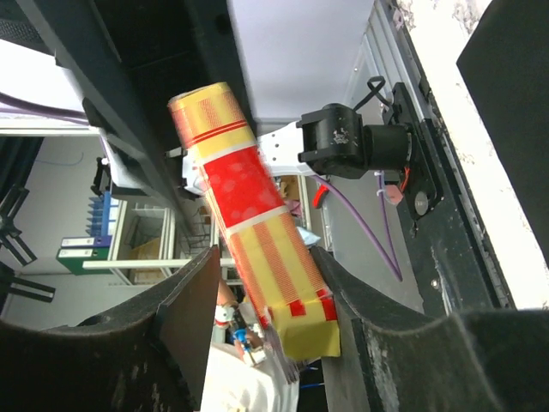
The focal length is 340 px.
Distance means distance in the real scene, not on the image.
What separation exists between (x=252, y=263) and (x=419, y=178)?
15.55 inches

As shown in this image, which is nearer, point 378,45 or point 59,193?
point 378,45

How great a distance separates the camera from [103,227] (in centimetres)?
223.0

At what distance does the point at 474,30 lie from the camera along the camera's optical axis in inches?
13.05

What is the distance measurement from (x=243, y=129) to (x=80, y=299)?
2638mm

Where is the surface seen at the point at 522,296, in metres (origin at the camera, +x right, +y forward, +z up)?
(0.207, 0.279, -0.074)

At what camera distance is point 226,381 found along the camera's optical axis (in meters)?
0.954

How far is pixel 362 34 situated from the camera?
24.96 inches

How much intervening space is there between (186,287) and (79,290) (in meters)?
2.652

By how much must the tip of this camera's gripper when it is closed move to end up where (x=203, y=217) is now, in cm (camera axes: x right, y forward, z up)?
(-50.8, 220.3, -4.4)

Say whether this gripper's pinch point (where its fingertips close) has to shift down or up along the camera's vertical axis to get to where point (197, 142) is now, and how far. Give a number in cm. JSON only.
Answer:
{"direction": "up", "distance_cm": 4.1}

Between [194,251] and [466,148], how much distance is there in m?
2.139

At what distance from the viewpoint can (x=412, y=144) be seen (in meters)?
0.441

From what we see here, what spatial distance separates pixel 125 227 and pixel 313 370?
1665 millimetres

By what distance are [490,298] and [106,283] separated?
8.166 ft

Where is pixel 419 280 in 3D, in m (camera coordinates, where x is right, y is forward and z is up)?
(0.188, 0.445, -0.095)

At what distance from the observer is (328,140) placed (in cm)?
41.4

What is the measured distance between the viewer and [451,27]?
0.368m

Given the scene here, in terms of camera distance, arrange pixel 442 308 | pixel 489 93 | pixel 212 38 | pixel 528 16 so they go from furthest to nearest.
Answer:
pixel 442 308
pixel 489 93
pixel 528 16
pixel 212 38

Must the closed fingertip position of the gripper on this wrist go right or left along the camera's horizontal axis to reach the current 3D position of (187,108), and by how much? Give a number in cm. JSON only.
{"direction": "left", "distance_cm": 2.6}

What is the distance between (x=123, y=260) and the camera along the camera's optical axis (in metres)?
2.065

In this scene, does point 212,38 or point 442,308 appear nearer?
point 212,38

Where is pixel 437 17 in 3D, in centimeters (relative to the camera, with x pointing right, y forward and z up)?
(19.1, 39.4, 22.6)

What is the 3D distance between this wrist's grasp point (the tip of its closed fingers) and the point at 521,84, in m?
0.275

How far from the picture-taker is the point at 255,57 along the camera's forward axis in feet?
2.174

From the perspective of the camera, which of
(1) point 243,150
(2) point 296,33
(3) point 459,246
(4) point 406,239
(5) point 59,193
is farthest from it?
(5) point 59,193

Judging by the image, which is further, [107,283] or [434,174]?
[107,283]
